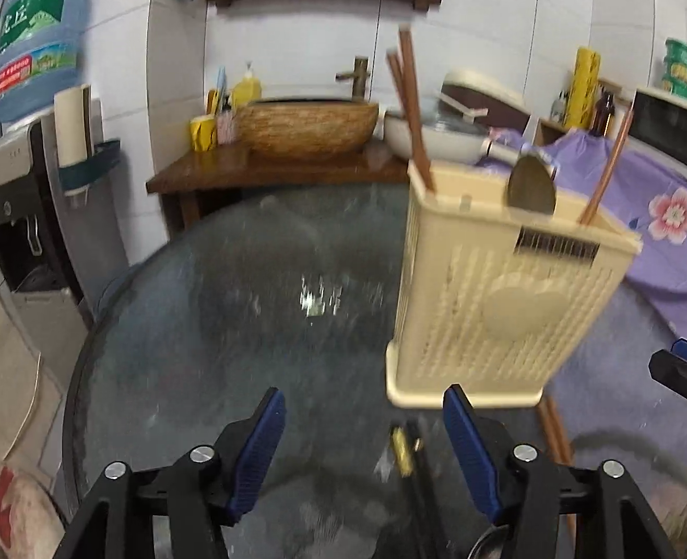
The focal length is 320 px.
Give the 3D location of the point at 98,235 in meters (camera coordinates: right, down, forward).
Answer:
(-0.675, -0.138, 0.688)

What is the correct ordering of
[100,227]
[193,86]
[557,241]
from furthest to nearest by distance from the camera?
[193,86] > [100,227] > [557,241]

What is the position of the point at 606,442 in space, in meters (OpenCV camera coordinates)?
(0.230, 0.138, 0.181)

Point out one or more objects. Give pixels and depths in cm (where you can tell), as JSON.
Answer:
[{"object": "glass desk", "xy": [169, 322]}, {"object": "cream holder", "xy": [503, 291], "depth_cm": 15.7}, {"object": "spoon", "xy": [532, 186], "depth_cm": 17.8}]

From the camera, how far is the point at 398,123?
2.359 ft

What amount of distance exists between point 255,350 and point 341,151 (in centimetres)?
63.6

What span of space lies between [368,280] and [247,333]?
148mm

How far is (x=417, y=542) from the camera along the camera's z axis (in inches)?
5.55

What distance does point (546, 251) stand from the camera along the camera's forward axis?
0.140 meters

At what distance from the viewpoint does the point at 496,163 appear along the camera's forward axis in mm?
725

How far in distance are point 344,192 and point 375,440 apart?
478 mm

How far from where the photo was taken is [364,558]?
0.437 feet

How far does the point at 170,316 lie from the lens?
29.8 cm

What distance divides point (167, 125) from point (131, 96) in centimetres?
16.3

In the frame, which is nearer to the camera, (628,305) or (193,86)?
(628,305)

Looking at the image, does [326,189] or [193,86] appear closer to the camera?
[326,189]

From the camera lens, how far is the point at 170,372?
24.0 centimetres

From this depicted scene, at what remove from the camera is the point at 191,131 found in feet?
2.868
